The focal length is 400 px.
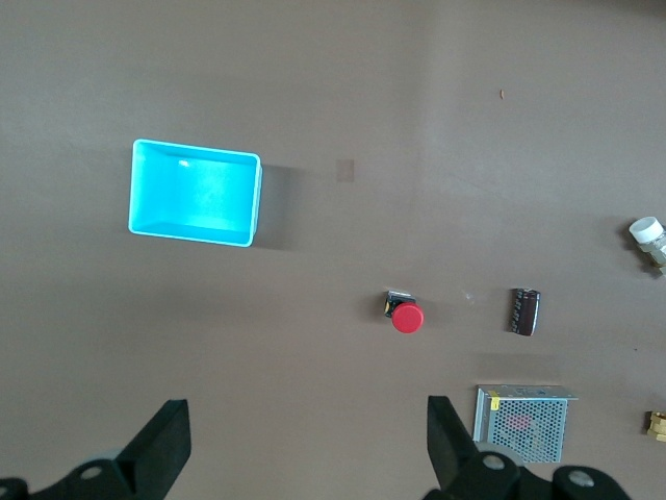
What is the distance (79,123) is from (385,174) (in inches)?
15.89

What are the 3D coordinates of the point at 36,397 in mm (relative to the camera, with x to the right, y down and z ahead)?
(-422, 201, 564)

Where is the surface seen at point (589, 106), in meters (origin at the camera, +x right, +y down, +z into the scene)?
(0.341, -0.199, 0.538)

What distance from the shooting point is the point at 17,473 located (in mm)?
578

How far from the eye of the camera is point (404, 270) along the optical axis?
22.04 inches

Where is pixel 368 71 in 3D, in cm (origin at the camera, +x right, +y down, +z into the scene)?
(4.2, -23.8, 52.2)

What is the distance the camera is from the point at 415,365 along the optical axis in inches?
22.83

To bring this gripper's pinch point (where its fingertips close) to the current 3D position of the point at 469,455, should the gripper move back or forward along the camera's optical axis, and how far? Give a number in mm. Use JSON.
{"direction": "back", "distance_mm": 52}

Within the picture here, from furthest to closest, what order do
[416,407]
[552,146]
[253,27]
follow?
[416,407], [552,146], [253,27]

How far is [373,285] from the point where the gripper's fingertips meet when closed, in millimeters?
402

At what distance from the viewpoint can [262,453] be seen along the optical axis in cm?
58.9

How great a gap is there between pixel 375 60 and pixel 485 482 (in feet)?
1.72

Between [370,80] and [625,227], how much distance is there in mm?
411

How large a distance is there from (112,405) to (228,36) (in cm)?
52.8

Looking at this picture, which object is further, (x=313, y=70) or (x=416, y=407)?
(x=416, y=407)

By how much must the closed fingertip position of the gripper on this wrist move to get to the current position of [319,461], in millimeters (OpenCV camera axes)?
(-14, 245, 430)

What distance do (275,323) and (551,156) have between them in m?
0.44

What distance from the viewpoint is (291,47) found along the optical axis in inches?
20.23

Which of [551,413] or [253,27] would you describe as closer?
[253,27]

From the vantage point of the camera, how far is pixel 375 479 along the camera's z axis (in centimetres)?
60.3

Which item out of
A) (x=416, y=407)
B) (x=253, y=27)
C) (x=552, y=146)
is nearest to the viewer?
(x=253, y=27)

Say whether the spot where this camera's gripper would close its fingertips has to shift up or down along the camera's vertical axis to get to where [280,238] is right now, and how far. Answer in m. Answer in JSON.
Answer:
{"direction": "up", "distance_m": 0.085}

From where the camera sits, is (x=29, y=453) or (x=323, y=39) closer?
(x=323, y=39)

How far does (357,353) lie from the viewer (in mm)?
574

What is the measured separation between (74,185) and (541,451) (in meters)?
0.75

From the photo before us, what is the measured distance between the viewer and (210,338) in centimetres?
56.2

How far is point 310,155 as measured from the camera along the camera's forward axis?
21.02 inches
